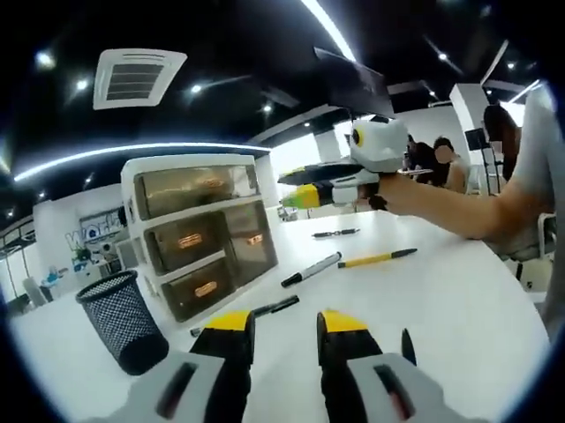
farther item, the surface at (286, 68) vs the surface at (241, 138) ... surface at (241, 138)
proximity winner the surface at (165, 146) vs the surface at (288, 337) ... surface at (288, 337)
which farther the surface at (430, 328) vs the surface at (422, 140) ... surface at (422, 140)
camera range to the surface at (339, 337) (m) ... 0.07
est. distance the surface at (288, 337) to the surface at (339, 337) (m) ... 0.11
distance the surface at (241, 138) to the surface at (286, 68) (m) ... 2.46
